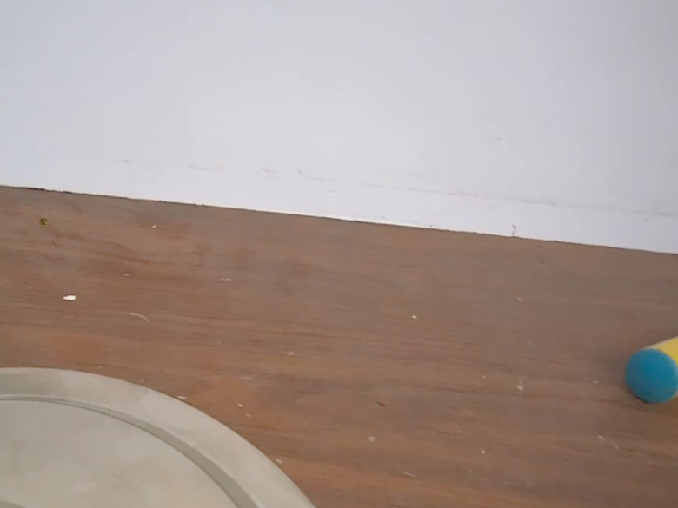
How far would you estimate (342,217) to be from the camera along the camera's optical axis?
51.8cm

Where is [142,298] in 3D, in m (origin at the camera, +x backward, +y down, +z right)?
(-0.361, 0.025, -0.124)

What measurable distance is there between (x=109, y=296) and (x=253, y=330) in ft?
0.315

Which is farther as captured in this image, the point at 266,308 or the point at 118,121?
the point at 118,121

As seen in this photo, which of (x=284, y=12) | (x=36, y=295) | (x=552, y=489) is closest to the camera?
(x=552, y=489)

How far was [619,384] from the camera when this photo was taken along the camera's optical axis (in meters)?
0.367

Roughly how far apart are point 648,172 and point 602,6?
0.117m

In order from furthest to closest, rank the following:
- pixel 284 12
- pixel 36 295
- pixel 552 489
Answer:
pixel 284 12 > pixel 36 295 > pixel 552 489

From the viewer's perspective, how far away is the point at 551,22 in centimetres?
48.7

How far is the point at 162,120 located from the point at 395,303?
22.7 centimetres

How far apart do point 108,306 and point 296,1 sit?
243 mm

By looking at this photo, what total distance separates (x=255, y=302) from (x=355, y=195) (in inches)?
6.39

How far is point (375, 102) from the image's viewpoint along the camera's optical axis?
0.488m

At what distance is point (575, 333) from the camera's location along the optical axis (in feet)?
1.341

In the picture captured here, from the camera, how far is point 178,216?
0.475m

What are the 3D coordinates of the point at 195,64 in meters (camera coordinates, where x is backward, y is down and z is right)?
(-0.462, -0.130, -0.110)

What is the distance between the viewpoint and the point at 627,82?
19.98 inches

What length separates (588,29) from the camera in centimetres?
49.2

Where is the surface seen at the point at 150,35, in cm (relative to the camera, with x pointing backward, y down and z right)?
(-45.1, -15.0, -14.1)

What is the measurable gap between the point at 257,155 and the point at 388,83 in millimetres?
102

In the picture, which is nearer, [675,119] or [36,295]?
[36,295]

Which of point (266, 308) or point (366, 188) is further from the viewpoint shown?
point (366, 188)

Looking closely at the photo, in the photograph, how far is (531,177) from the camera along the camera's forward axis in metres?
0.521
